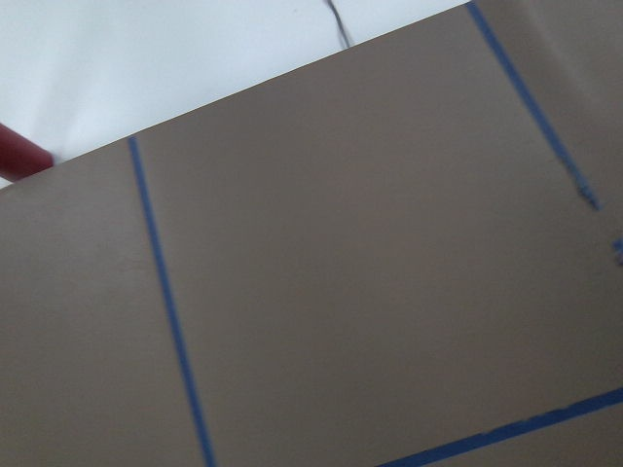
<question>Where along the depth axis is the spot at pixel (393, 169), counting from the camera?</question>
<answer>44.1 cm</answer>
<question>Can you tell me which is farther away, the spot at pixel (262, 388) or the spot at pixel (194, 136)?</question>
<answer>the spot at pixel (194, 136)</answer>
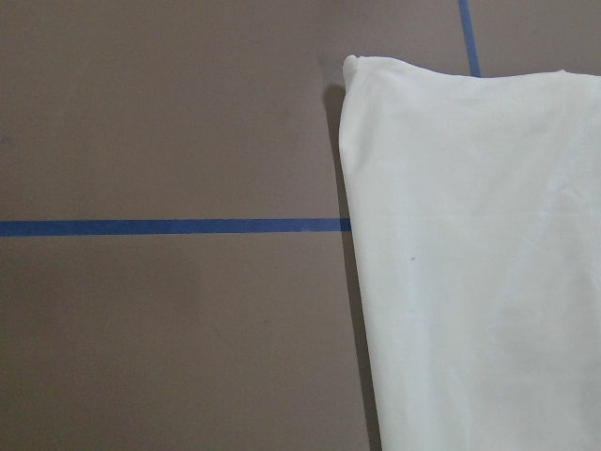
<question>Where along the depth axis is the spot at pixel (171, 70), counting from the camera?</question>
<answer>32.3 cm</answer>
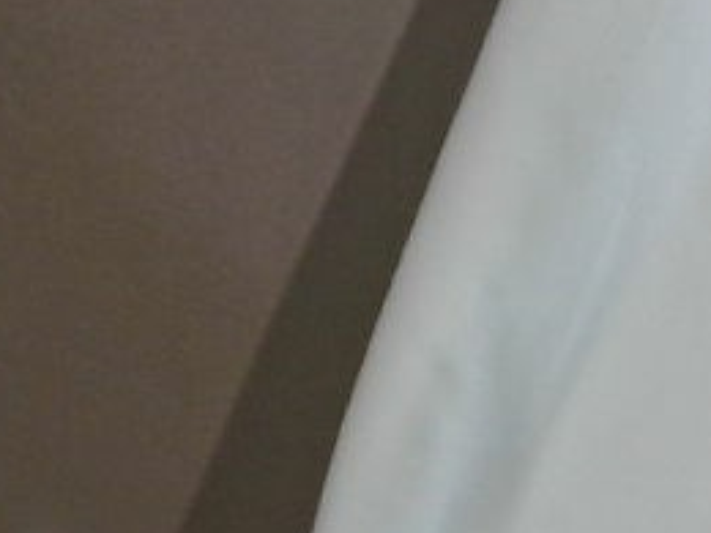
<question>Where along the depth axis is the spot at pixel (113, 531), counting from the camera?</question>
<answer>16.3 cm</answer>
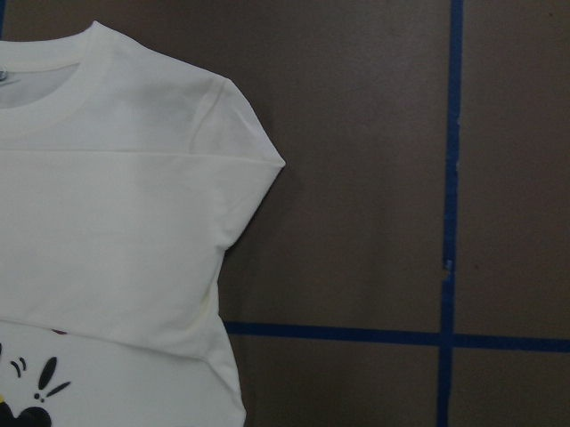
<question>Where along the depth axis is the spot at pixel (106, 166), counting from the camera?</question>
<answer>34.4 cm</answer>
